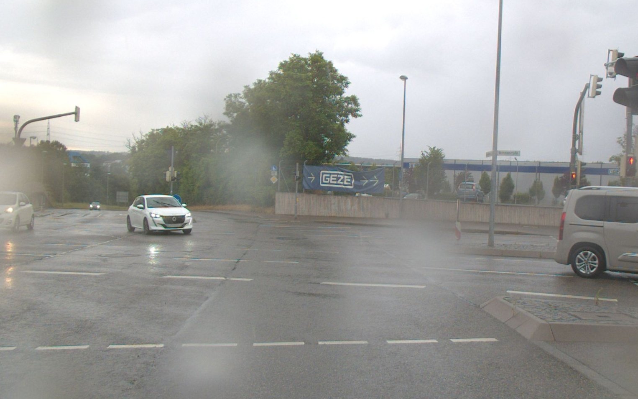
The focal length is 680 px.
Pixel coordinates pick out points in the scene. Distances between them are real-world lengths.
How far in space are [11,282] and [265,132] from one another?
41103 mm

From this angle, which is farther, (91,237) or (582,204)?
(91,237)

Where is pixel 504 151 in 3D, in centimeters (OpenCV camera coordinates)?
(545, -135, 1961)

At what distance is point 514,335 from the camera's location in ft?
24.0

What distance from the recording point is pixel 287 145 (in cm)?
4849

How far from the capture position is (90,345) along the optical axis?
272 inches

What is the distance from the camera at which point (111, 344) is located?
6.90 m

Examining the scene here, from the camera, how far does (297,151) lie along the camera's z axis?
47.9 meters

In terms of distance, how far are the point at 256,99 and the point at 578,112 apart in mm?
27948

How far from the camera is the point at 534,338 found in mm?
7226

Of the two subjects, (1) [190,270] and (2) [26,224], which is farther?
(2) [26,224]

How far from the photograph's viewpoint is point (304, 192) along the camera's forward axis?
4522 cm

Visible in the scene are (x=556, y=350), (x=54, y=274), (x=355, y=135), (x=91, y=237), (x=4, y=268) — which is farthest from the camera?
(x=355, y=135)

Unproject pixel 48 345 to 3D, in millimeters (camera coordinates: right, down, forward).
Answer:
(-2736, 1405, 6975)

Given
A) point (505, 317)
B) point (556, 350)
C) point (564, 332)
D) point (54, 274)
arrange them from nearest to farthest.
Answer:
point (556, 350), point (564, 332), point (505, 317), point (54, 274)

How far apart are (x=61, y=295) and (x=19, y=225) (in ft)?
60.2

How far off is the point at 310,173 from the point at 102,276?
32579 mm

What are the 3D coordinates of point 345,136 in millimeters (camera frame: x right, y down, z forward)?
(1887, -4309, 48482)

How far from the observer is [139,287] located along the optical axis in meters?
11.1

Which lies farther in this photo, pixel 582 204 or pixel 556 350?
pixel 582 204

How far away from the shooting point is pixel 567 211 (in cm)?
1401

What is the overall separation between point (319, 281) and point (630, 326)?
5574 mm

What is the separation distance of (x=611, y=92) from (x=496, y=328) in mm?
2794
